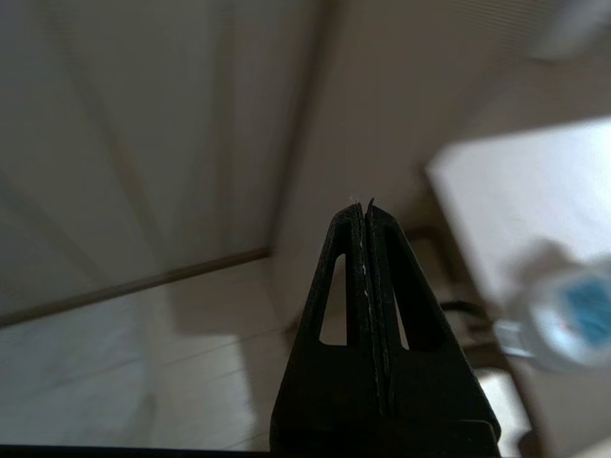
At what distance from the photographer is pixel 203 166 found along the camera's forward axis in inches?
19.79

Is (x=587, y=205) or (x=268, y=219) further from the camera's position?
(x=268, y=219)

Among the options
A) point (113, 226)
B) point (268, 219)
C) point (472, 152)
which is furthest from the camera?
point (268, 219)

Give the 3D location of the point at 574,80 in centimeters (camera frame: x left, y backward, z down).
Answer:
(-25.6, -37.3, -14.2)

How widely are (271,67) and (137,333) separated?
675mm

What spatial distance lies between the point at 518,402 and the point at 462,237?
0.365ft

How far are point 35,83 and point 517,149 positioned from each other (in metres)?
0.373

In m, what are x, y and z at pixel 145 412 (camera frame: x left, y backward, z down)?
(0.316, -0.810, 0.363)

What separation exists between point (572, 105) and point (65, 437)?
0.978 metres

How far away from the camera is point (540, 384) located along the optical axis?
25.2cm

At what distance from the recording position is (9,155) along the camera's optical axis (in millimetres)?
371

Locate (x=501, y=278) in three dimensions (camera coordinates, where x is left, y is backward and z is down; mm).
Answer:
(-133, -268, 33)

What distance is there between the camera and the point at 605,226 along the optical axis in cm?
32.0

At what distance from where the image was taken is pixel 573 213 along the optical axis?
1.019 feet

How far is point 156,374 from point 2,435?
0.902 feet

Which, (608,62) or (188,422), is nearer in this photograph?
(608,62)

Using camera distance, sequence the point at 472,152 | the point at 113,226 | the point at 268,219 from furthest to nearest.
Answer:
the point at 268,219, the point at 113,226, the point at 472,152

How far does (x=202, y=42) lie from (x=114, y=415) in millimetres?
745

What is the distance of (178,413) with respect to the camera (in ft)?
2.696

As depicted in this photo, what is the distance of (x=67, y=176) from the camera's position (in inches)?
16.78

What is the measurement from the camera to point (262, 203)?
67.1cm

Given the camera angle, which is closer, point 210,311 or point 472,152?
point 472,152

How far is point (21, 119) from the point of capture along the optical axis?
1.118ft
